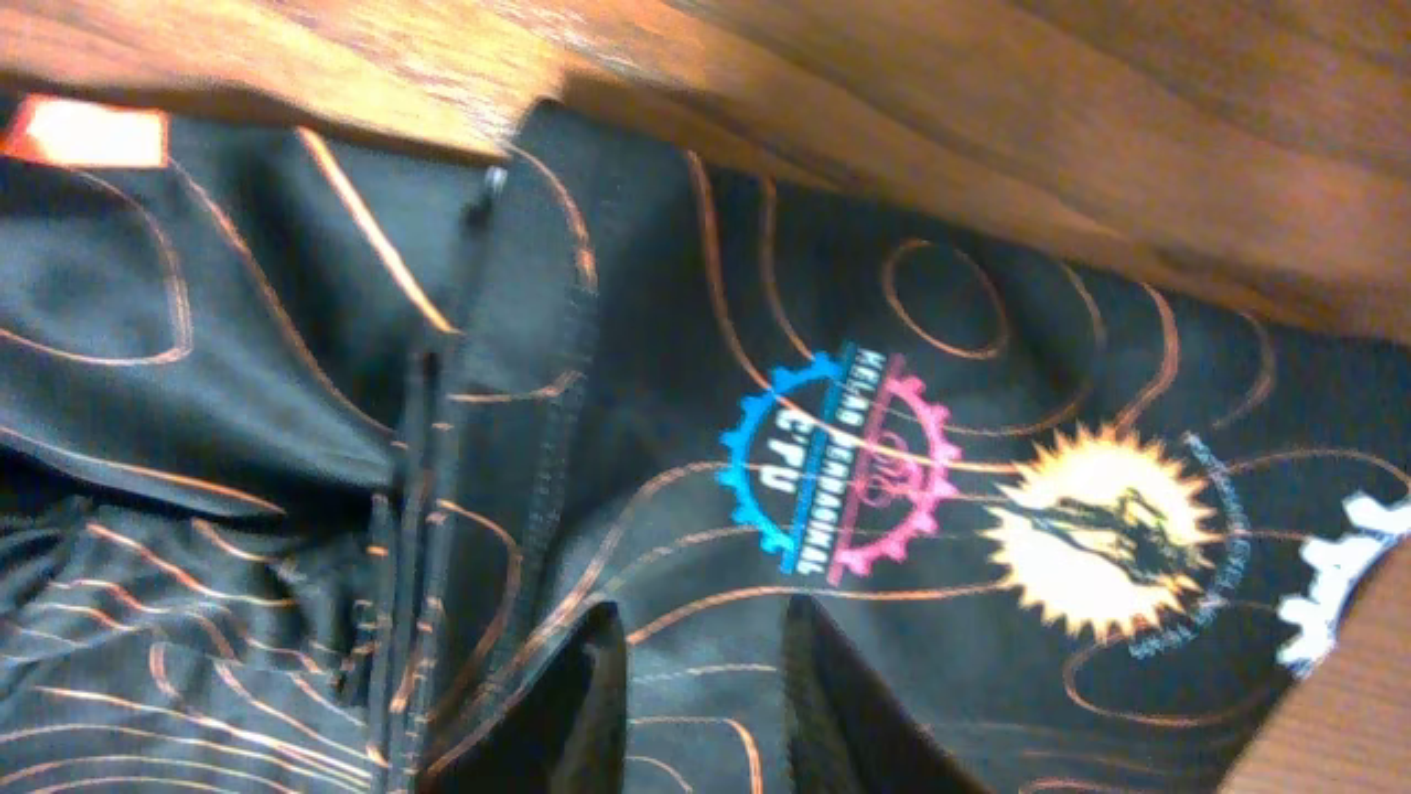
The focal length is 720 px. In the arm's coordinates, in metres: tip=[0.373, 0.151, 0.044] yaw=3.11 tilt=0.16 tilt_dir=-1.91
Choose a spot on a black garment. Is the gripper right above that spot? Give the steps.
Black garment: pixel (437, 488)
Going straight down, the gripper lands at: (688, 521)
Gap right in the image ≈ -0.045 m
Gap up in the image ≈ 0.008 m
Image right, in the arm's axes = (cos(yaw), sin(yaw)) = (cos(3.11), sin(3.11)) = (-1.000, 0.032)
Image up, in the arm's axes = (-sin(yaw), cos(yaw)) = (-0.032, -1.000)
Move = gap right * image right + gap up * image up = -0.045 * (-1.000, 0.032) + 0.008 * (-0.032, -1.000) = (0.045, -0.009) m
Goal = tip + move = (0.373, 0.151) + (0.045, -0.009) = (0.418, 0.142) m
Distance to move = sqrt(0.045^2 + (-0.009)^2) = 0.046 m
Lined up (within 0.02 m)? 0.046 >= 0.02, so no
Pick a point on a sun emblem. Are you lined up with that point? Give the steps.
Sun emblem: pixel (1099, 537)
Going straight down, the gripper lands at: (688, 521)
Gap right in the image ≈ 0.079 m
Gap up in the image ≈ -0.005 m
Image right, in the arm's axes = (cos(yaw), sin(yaw)) = (cos(3.11), sin(3.11)) = (-1.000, 0.032)
Image up, in the arm's axes = (-sin(yaw), cos(yaw)) = (-0.032, -1.000)
Move = gap right * image right + gap up * image up = 0.079 * (-1.000, 0.032) + (-0.005) * (-0.032, -1.000) = (-0.079, 0.008) m
Goal = tip + move = (0.373, 0.151) + (-0.079, 0.008) = (0.294, 0.159) m
Distance to move = sqrt((-0.079)^2 + 0.008^2) = 0.079 m
Lined up (within 0.02 m)? 0.079 >= 0.02, so no
